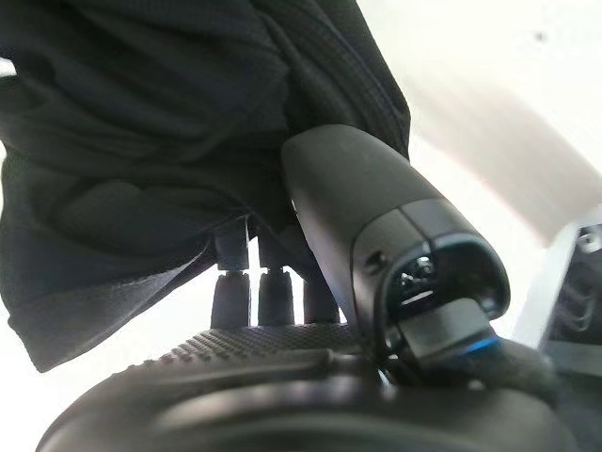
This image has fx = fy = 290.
In camera coordinates, point (83, 192) has a depth of 0.091m.
In camera coordinates, point (87, 195) has a depth of 0.091m.
